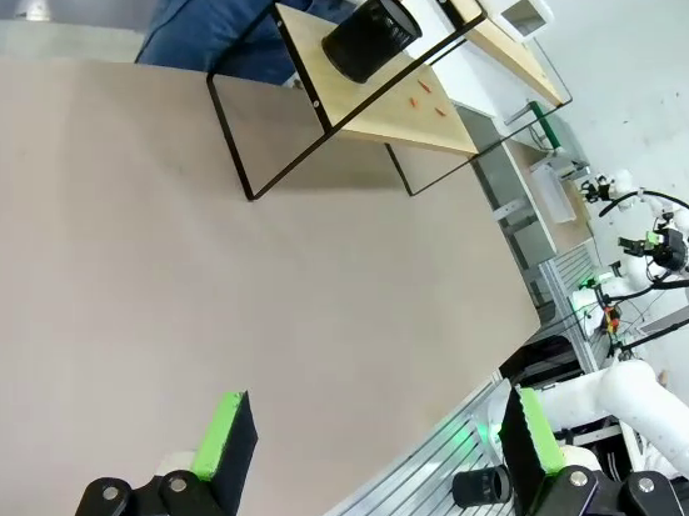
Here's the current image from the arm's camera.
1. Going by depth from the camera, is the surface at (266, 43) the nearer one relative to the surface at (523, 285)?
Yes.
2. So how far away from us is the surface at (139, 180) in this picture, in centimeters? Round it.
46 centimetres.
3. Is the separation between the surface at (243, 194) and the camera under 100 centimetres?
Yes.
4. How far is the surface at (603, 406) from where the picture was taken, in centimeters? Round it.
80 centimetres.
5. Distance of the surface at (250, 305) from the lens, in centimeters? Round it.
51 centimetres.
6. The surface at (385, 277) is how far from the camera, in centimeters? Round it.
71 centimetres.
